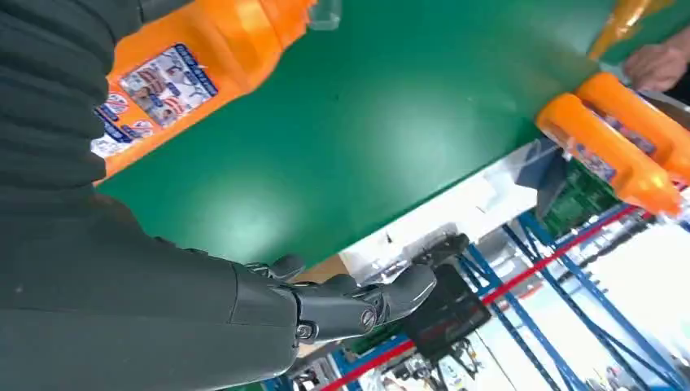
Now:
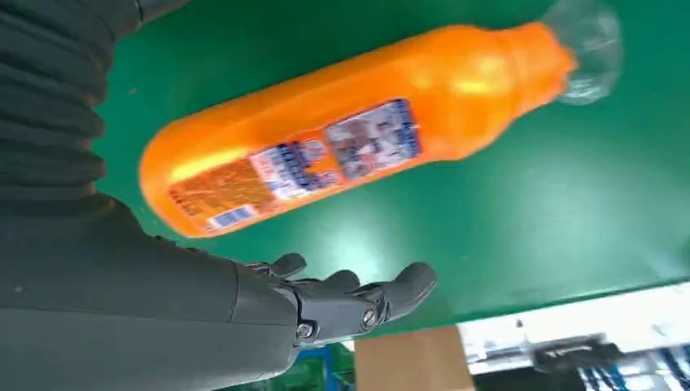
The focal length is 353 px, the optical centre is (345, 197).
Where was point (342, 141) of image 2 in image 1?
[141, 89]
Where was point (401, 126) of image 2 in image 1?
[188, 68]
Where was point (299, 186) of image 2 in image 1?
[116, 140]
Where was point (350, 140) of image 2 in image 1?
[147, 88]
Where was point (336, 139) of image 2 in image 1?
[134, 89]
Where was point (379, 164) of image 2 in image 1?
[184, 107]
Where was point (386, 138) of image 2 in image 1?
[180, 81]
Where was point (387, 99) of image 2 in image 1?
[168, 46]
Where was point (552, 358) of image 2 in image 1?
[425, 261]
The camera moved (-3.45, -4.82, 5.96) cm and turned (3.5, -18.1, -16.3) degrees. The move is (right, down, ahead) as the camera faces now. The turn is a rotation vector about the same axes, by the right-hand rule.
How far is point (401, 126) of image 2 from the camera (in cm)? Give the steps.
In image 1: (188, 68)
Lens distortion: small
With the camera's turn undone = (188, 68) rotated by (-3.5, 18.1, 16.3) degrees = (344, 79)
Shift in x = 344 − 401 = -57 px
Pixels from centre = 344 − 345 = -1 px
Depth = (focal length × move right − pixels from centre × move ahead) ÷ shift = (353 × (-3.45) − (-1) × 5.96) ÷ (-57) = (-1217.85 − (-5.96)) ÷ (-57) = -1211.89 ÷ (-57) = 21.3 cm
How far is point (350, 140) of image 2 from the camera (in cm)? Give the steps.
In image 1: (147, 88)
Lens distortion: small
With the camera's turn undone = (147, 88) rotated by (-3.5, 18.1, 16.3) degrees = (306, 90)
Shift in y = 90 − 140 = -50 px
Pixels from centre = 90 − 197 = -107 px
Depth = (focal length × move down − pixels from centre × move ahead) ÷ shift = (353 × (-4.82) − (-107) × 5.96) ÷ (-50) = (-1701.46 − (-637.72)) ÷ (-50) = -1063.74 ÷ (-50) = 21.3 cm
